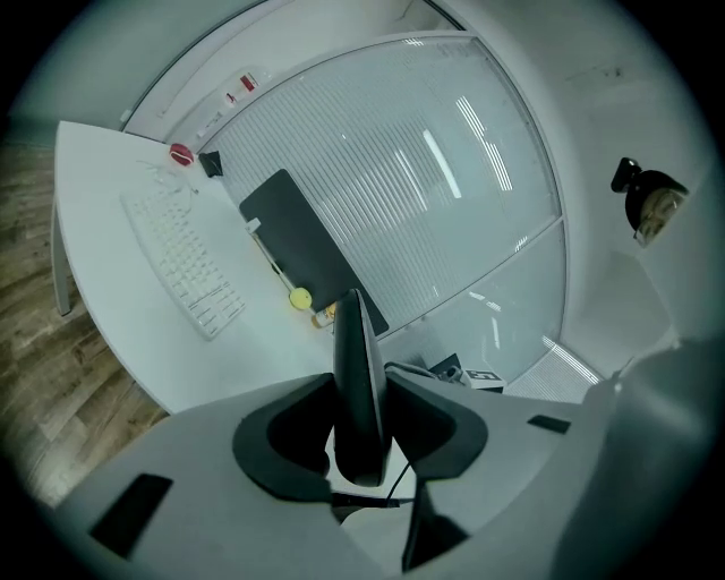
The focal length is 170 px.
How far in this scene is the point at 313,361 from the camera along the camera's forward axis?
50.1 centimetres

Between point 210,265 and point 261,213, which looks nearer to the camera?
point 210,265

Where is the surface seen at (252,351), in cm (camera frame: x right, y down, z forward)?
(-22.9, 13.0, 31.7)

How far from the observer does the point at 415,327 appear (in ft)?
2.567

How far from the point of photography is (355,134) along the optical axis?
18.83 inches

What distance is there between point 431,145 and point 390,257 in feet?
1.570

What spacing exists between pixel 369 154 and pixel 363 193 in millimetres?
146

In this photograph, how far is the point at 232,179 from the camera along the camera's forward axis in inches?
18.78

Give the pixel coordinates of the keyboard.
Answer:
(182, 266)

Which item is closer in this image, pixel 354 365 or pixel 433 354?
pixel 354 365

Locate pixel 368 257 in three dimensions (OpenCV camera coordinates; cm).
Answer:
(3.4, -12.7, 64.6)

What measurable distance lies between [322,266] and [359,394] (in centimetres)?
56.4

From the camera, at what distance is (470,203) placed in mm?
602

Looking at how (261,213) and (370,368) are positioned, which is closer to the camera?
(370,368)

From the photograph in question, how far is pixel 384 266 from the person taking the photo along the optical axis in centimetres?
66.5

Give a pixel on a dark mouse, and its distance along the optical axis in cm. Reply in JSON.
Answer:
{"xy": [360, 390], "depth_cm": 8.6}

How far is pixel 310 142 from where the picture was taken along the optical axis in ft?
1.549

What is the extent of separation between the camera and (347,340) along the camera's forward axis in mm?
104

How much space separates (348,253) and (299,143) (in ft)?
1.448
